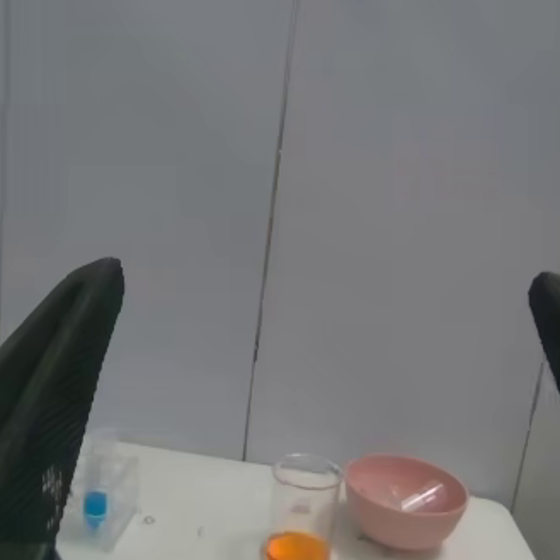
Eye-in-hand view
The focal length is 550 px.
**For my lab report, what is the width of the bowl at <383, 477>? I need it in cm. Reply in plain English.**
Edge to edge, the bowl at <383, 477> spans 14.2 centimetres.

**At what distance from the camera does the bowl at <383, 477> appear? I need it in cm. Reply in plain English.**
Relative to the camera, the bowl at <383, 477> sits at a depth of 73.0 centimetres.

